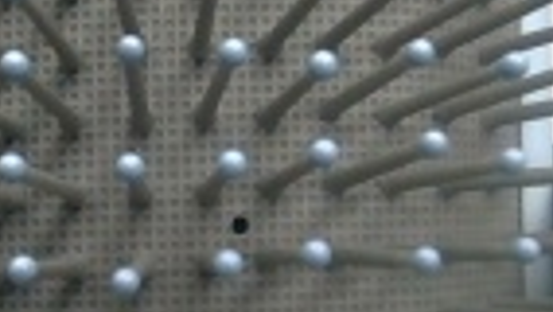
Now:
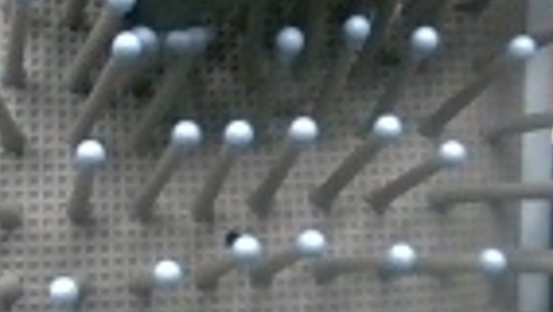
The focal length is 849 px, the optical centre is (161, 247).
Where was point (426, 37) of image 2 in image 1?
moved
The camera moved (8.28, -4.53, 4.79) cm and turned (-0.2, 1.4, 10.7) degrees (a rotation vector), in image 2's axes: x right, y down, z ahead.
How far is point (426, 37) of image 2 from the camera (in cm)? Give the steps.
In image 1: it moved, so can't triangulate
Estimated depth ~ 9.8 cm
